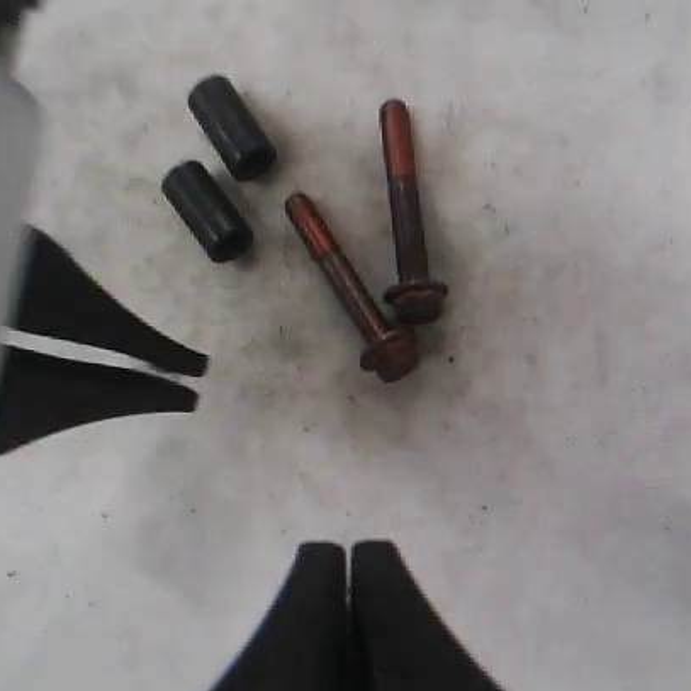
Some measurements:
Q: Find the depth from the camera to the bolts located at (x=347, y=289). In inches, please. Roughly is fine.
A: 11
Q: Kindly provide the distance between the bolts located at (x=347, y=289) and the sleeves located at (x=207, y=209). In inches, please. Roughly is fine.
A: 2
